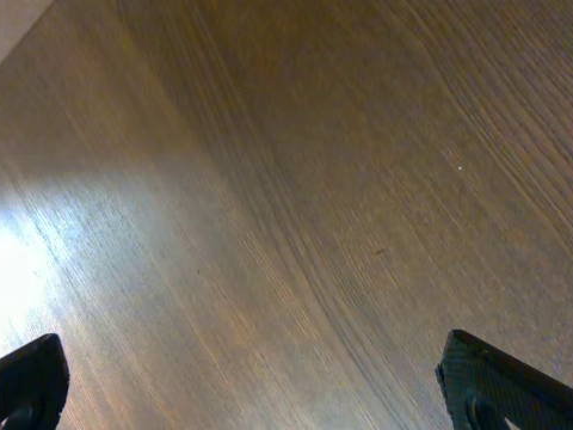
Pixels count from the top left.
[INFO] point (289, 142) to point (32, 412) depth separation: 23.3 centimeters.
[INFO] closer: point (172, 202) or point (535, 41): Point (535, 41).
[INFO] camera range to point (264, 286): 32.2 centimeters.
